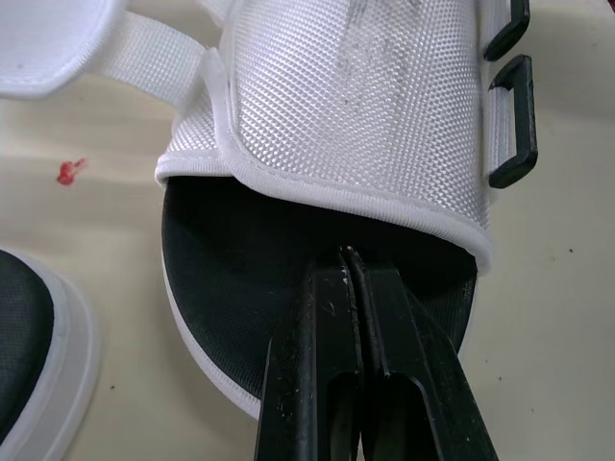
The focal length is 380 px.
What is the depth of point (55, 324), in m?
0.10
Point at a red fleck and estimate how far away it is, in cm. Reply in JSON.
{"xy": [69, 168], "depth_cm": 14.7}
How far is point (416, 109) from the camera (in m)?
0.09
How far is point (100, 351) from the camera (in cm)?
11.2
